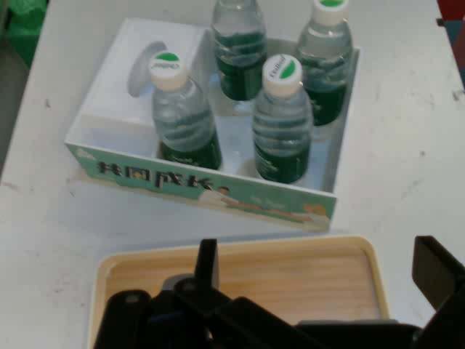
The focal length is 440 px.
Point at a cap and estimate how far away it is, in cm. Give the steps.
Pixel: (281, 68)
Opposite edges: (282, 54), (282, 97)
Apparent size = 97 - 54 = 43 px
Actual size ≈ 3.5 cm
Distance from the camera = focal length × actual size / apparent size = 440 × 3.5 / 43 = 35.8 cm
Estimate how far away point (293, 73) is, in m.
0.36
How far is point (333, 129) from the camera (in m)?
0.54
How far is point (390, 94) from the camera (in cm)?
56.7
